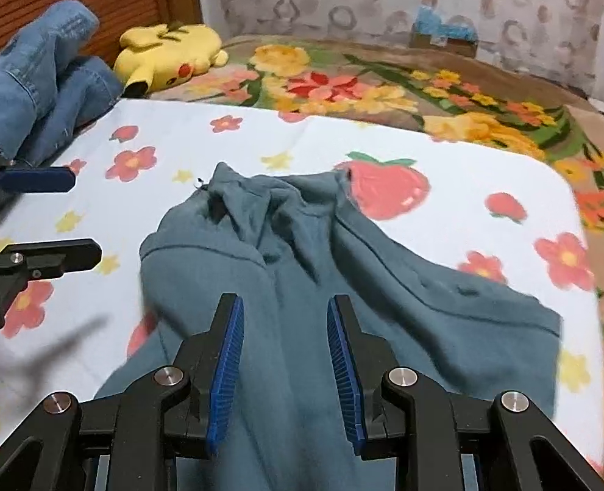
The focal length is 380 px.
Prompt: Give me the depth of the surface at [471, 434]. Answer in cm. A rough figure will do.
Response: Its depth is about 7 centimetres.

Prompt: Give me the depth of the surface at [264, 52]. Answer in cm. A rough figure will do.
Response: Its depth is about 103 centimetres.

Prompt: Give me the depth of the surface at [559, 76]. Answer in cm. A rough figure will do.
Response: Its depth is about 144 centimetres.

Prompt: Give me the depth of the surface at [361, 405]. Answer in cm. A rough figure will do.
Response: Its depth is about 8 centimetres.

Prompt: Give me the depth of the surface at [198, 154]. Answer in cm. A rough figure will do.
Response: Its depth is about 32 centimetres.

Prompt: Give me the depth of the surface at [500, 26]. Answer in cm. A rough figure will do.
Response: Its depth is about 143 centimetres.

